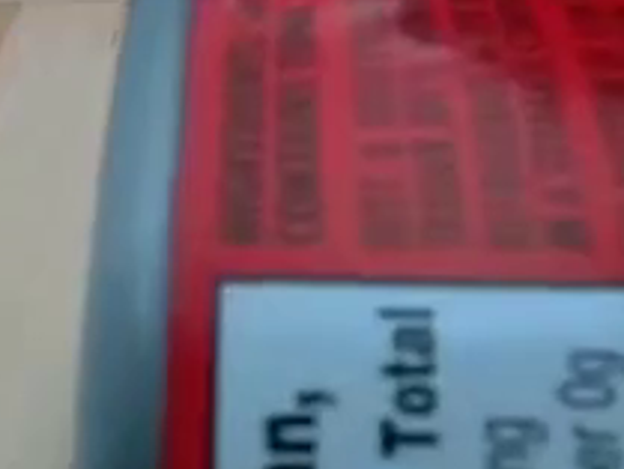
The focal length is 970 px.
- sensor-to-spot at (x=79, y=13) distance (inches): 7
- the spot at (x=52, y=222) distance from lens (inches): 6
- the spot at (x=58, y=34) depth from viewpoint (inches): 6
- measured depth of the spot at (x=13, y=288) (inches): 5
